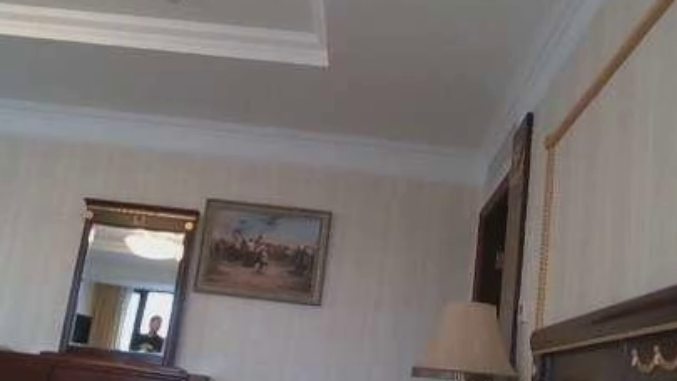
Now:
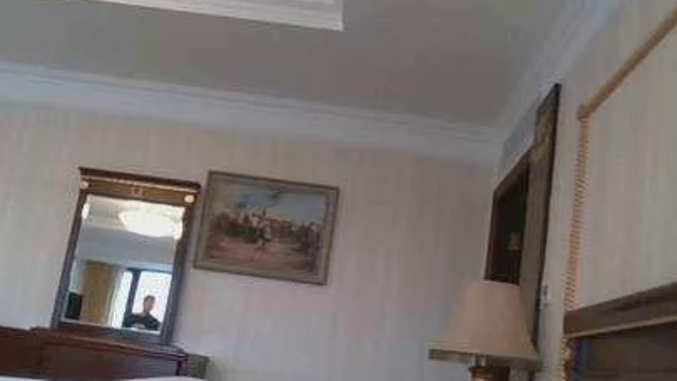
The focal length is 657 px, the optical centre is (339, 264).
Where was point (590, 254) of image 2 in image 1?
[556, 276]
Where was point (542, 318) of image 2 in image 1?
[518, 335]
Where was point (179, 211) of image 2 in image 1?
[180, 237]
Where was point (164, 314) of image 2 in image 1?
[167, 337]
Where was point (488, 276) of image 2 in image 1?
[476, 295]
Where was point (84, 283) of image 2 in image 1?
[93, 305]
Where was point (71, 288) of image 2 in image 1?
[78, 312]
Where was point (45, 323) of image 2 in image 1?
[54, 347]
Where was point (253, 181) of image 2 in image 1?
[249, 207]
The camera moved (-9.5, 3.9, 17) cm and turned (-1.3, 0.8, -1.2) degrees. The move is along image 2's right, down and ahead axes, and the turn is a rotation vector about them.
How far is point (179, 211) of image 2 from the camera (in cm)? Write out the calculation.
Match in image 1: (180, 237)
Lens distortion: small
Without the rotation = (180, 237) rotated by (1.3, -0.8, 1.2) degrees = (171, 218)
Parallax in x = 171 - 179 = -8 px, too small to triangulate
Depth ≈ 392.2 cm
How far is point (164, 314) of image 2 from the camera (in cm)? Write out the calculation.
Match in image 1: (167, 337)
Lens distortion: small
Without the rotation = (167, 337) rotated by (1.3, -0.8, 1.2) degrees = (156, 318)
Parallax in x = 156 - 164 = -8 px, too small to triangulate
Depth ≈ 381.4 cm
